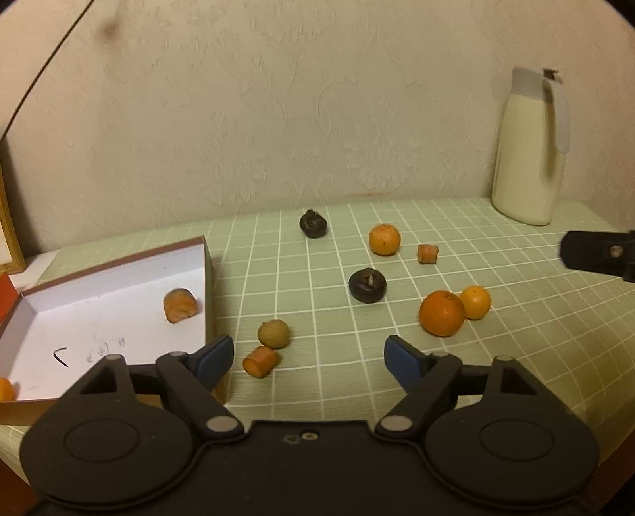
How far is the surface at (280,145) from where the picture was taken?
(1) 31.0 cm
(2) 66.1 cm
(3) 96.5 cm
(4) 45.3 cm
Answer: 4
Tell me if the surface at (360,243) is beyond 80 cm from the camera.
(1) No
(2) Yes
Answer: 1
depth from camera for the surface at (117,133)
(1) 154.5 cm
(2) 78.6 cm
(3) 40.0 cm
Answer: 3
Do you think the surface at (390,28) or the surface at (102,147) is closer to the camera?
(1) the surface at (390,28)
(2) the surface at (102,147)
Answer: 1
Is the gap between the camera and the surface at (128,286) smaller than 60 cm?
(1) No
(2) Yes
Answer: 2
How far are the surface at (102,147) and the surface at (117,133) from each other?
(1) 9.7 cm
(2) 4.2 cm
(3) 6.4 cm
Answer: 2
